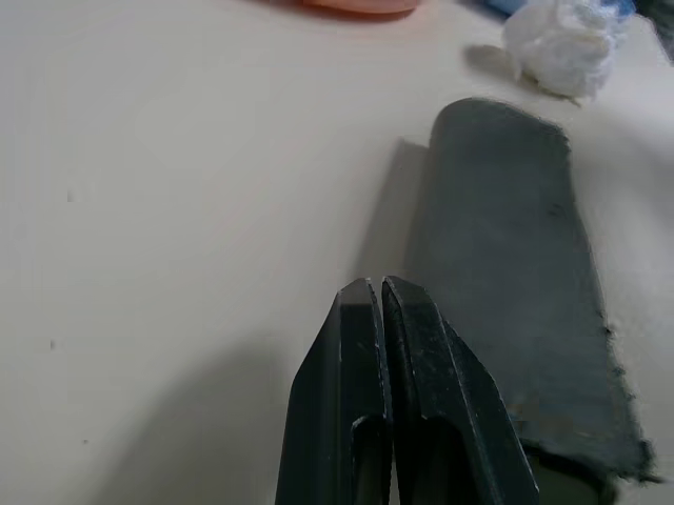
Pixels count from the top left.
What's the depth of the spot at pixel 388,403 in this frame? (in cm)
The distance between the lens and the spot at pixel 388,403 is 6.3 cm.

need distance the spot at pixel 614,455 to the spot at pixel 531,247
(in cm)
The spot at pixel 531,247 lies at a distance from the spot at pixel 614,455 of about 6.0 cm.

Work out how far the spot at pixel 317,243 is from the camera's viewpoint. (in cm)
The distance between the lens and the spot at pixel 317,243 is 14.5 cm.

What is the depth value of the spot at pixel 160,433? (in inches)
The spot at pixel 160,433 is at a depth of 3.8 in.

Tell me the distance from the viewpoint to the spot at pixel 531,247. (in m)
The camera is separated from the spot at pixel 531,247 by 0.130 m.

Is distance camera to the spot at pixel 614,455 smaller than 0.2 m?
Yes

